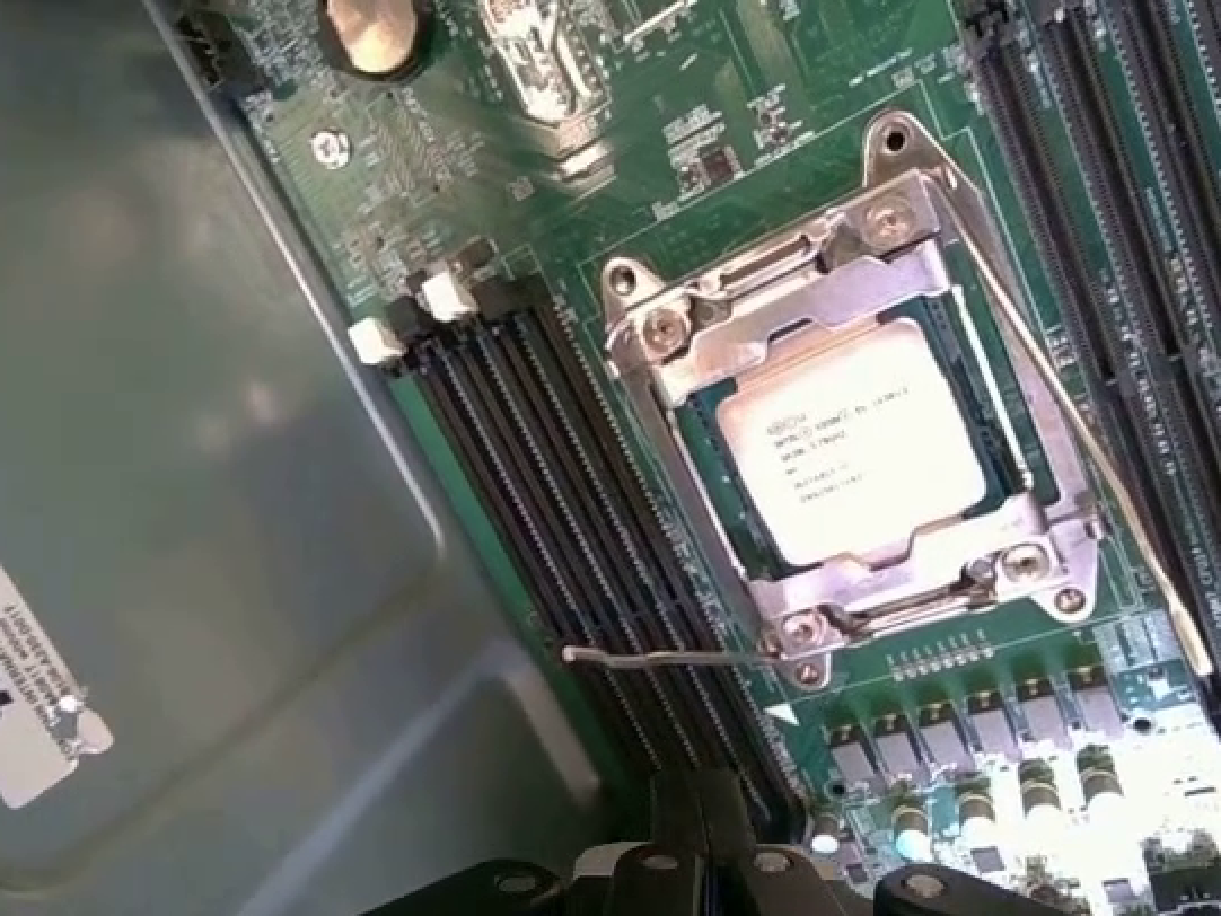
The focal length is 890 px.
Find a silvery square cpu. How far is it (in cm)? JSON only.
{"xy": [847, 459], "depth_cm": 17.0}
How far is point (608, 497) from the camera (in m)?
0.197
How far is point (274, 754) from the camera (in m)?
0.150
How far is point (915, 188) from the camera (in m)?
0.152
